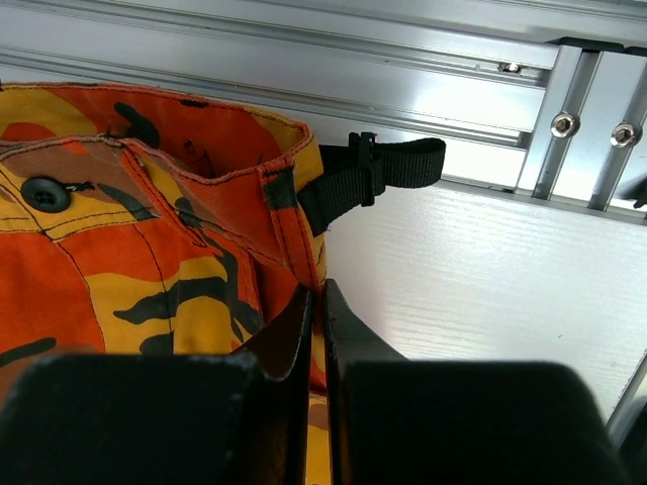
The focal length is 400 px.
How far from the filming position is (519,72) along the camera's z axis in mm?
191

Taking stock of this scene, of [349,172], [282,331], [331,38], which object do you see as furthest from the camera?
[331,38]

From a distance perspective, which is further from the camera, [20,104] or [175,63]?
[175,63]

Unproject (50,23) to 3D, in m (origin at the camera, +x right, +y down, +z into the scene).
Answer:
(-0.147, -0.116, 0.209)

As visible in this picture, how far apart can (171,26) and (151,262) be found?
0.12 meters

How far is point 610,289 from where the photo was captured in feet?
0.67

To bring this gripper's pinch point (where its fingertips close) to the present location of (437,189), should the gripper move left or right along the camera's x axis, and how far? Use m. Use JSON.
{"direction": "right", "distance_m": 0.059}

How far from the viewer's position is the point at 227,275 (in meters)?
0.19

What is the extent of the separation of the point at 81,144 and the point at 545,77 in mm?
211

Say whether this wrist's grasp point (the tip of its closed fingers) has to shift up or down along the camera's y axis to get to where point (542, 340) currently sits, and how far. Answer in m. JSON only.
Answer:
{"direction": "down", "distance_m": 0.037}

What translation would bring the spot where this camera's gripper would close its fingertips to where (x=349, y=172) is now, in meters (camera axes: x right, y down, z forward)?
(0.011, -0.042, -0.013)

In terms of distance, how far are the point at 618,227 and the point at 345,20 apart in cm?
16.9

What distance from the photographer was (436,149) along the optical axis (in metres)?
0.14

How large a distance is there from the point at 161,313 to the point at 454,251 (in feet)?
0.53

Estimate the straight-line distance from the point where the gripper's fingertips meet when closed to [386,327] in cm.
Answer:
9.4

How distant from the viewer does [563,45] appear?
0.18m

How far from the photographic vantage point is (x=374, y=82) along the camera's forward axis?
199 mm

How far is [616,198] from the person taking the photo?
20.3 cm

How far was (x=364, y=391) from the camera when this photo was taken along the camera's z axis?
0.106 feet

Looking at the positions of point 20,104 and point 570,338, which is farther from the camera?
point 570,338

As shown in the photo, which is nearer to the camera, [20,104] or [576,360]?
[20,104]

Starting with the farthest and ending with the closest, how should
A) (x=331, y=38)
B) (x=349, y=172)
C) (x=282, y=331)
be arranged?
(x=331, y=38) → (x=349, y=172) → (x=282, y=331)

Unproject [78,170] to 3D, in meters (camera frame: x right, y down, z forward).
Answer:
(-0.107, -0.031, 0.169)

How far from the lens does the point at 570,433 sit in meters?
0.03

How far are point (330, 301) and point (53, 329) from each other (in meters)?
0.17

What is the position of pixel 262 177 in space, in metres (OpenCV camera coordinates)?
(-0.019, -0.019, 0.119)

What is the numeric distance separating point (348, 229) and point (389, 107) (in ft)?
0.22
